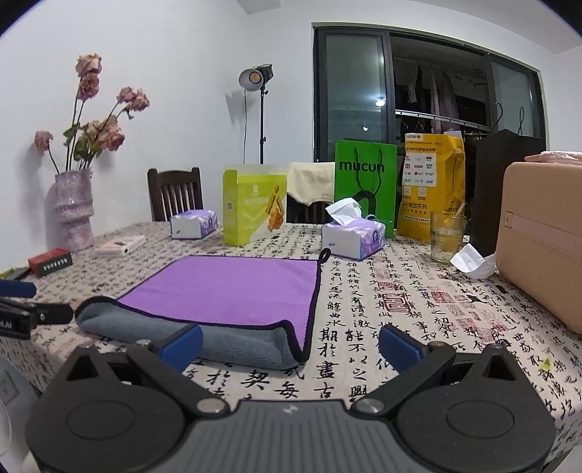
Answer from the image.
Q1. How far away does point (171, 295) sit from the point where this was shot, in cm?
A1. ~36.3 centimetres

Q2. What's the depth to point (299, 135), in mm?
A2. ~1978 millimetres

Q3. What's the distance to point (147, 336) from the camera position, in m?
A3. ~0.251 metres

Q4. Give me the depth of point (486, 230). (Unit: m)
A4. ~0.548 metres

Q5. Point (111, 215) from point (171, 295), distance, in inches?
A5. ~29.8 inches

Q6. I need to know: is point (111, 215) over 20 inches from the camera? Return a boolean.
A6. True

